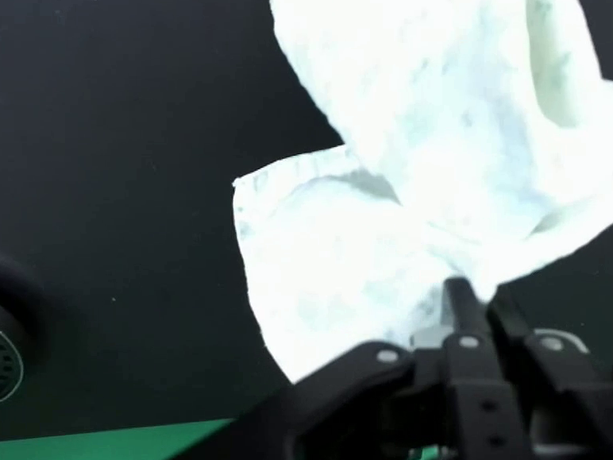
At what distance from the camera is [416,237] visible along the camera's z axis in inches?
6.72

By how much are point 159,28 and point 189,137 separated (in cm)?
5.7

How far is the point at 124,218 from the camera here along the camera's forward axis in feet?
1.164

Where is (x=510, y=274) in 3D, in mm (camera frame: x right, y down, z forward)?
(56, 12, 153)

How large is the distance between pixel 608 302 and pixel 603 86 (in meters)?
0.310

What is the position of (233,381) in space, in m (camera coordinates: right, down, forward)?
(-0.053, 0.113, 0.439)

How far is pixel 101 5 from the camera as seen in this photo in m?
0.288

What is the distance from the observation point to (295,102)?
1.032ft

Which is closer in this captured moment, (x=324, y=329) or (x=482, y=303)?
(x=482, y=303)

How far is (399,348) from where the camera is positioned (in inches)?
4.80

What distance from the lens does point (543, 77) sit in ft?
0.468

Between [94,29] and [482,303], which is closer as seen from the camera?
[482,303]

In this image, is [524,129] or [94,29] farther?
[94,29]

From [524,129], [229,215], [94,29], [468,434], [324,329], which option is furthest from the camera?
[229,215]

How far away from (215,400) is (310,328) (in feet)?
0.880

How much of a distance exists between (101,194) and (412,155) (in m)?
0.229

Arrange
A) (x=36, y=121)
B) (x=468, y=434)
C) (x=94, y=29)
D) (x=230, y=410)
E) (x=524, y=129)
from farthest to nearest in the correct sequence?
(x=230, y=410) > (x=36, y=121) > (x=94, y=29) > (x=524, y=129) > (x=468, y=434)

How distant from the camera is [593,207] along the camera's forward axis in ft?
0.483

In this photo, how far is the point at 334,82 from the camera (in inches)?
8.21

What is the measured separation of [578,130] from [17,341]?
34.0 cm

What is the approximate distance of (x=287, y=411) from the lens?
0.102 meters

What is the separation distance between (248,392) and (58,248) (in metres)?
0.171

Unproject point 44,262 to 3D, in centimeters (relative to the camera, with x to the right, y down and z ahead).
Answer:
(-15.6, 2.0, 37.1)
